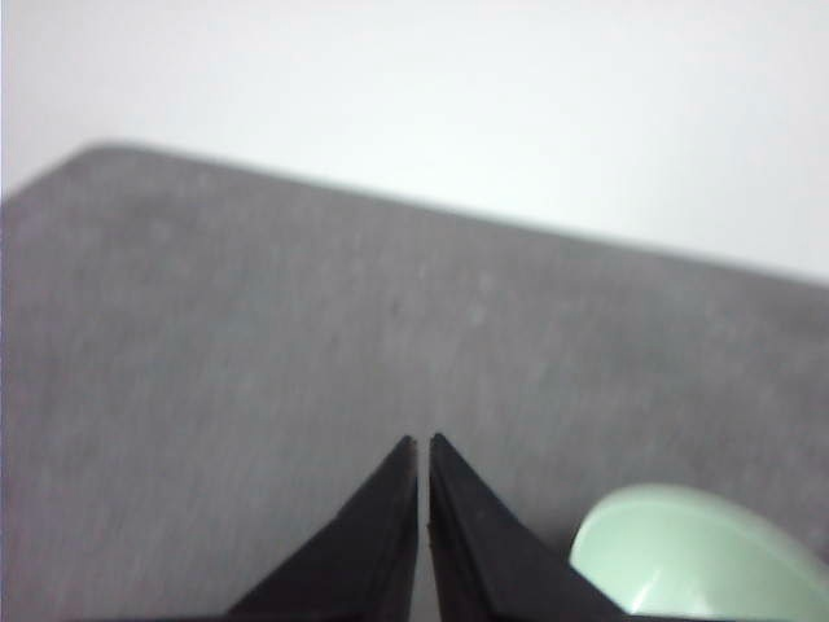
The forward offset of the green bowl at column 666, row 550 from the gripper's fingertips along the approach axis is 13.5 cm.
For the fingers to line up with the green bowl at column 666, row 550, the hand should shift 12.2 cm right.
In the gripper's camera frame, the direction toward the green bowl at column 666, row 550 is down.
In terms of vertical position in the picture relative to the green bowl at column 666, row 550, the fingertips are further up.
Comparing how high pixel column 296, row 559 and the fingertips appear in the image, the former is lower.
